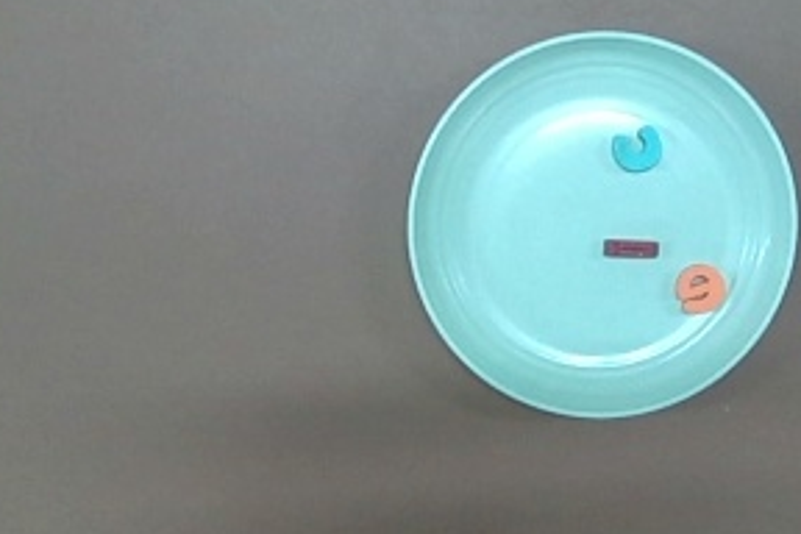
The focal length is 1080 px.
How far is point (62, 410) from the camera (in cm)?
59.8
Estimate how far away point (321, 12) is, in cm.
56.3
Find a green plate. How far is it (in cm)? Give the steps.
Pixel: (538, 173)
Edges: (410, 225), (796, 225)
Span in pixels = 796 - 410 = 386 px
Real span ≈ 19.6 cm
Distance from the camera = focal length × real span / span in pixels = 1080 × 19.6 / 386 = 54.8 cm
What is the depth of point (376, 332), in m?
0.585
